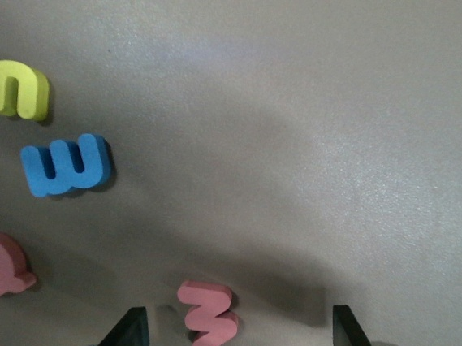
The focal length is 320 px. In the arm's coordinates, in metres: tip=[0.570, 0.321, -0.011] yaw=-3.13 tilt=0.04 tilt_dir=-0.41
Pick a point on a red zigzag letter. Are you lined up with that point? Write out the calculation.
Red zigzag letter: pixel (209, 315)
Going straight down, the gripper lands at: (240, 310)
Offset right in the image: about -0.014 m
Offset up in the image: about 0.005 m
Image right, in the arm's axes = (cos(yaw), sin(yaw)) = (cos(-3.13), sin(-3.13)) = (-1.000, -0.012)
Image up, in the arm's axes = (-sin(yaw), cos(yaw)) = (0.012, -1.000)
Move = offset right * image right + offset up * image up = -0.014 * (-1.000, -0.012) + 0.005 * (0.012, -1.000) = (0.014, -0.005) m
Target = tip + move = (0.570, 0.321) + (0.014, -0.005) = (0.584, 0.316) m
Distance to move = sqrt(0.014^2 + (-0.005)^2) = 0.015 m
Lined up (within 0.02 m)? 0.015 < 0.02, so yes
